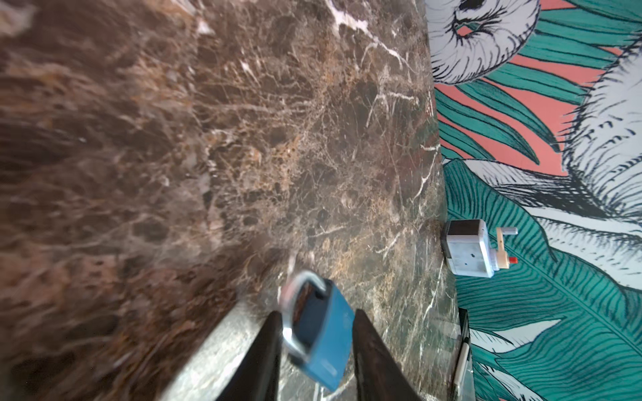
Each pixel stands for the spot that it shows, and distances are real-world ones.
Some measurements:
The segment joining the spot at column 404, row 121 and the spot at column 455, row 74 has a length of twenty-five centimetres.
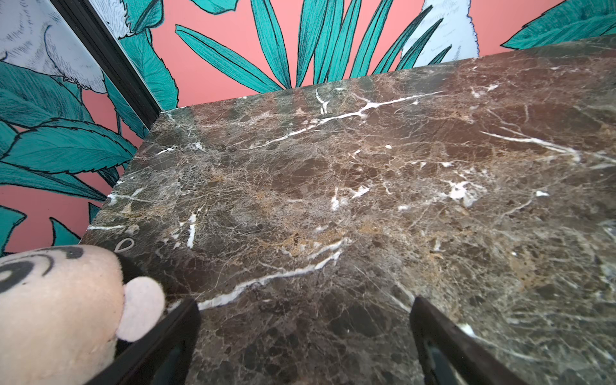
The segment joining the spot at column 439, row 200 and the spot at column 369, row 177 has a length of seven centimetres.
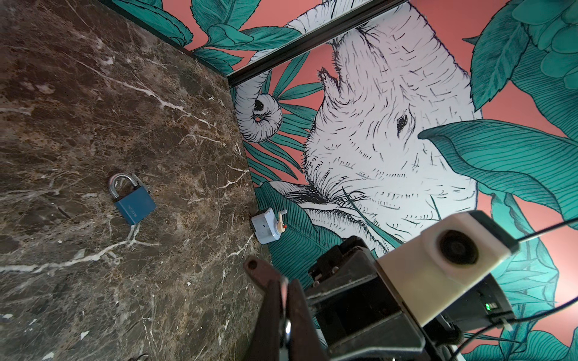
The segment joining the spot at column 356, row 269 and the spot at column 184, row 87 has a length of fifty-one centimetres.
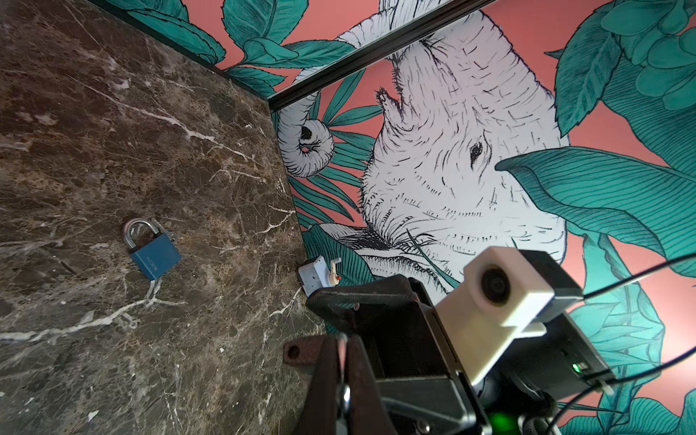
The segment joining the spot at column 51, row 366 and the spot at column 586, row 340 has a length of forty-four centimetres.
